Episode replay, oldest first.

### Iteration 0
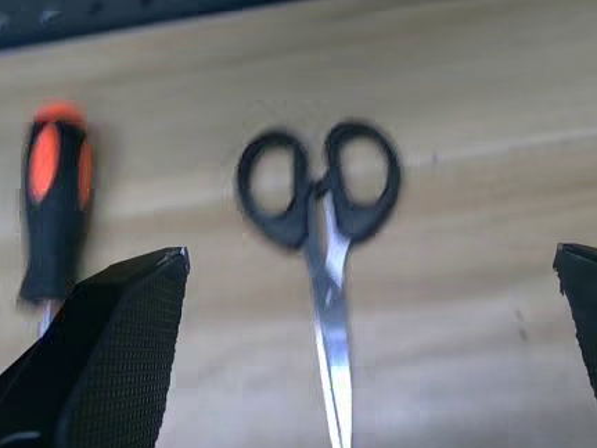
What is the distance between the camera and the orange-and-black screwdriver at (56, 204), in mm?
roughly 227 millimetres
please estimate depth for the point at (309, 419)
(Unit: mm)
roughly 193 millimetres
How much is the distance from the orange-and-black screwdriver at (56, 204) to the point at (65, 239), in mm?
roughly 15 millimetres

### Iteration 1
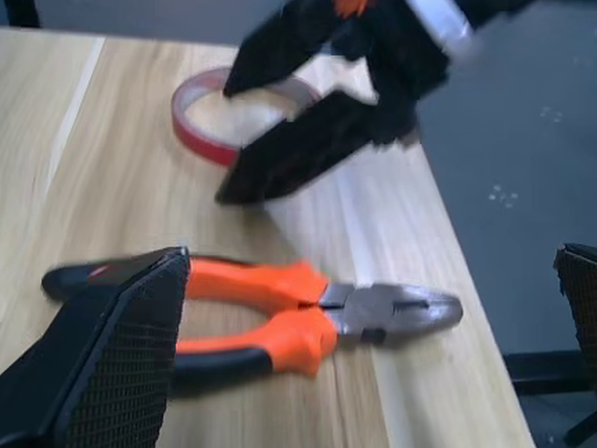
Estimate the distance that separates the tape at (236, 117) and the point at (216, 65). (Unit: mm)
roughly 58 millimetres
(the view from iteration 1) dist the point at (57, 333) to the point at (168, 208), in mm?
roughly 188 millimetres
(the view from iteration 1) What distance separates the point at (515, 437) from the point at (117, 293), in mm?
roughly 168 millimetres
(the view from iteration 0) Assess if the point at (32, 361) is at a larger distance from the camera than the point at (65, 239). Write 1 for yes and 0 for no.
0
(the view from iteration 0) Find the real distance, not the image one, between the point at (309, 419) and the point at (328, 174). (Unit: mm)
roughly 96 millimetres
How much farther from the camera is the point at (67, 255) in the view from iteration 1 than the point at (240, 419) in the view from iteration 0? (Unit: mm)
33 millimetres
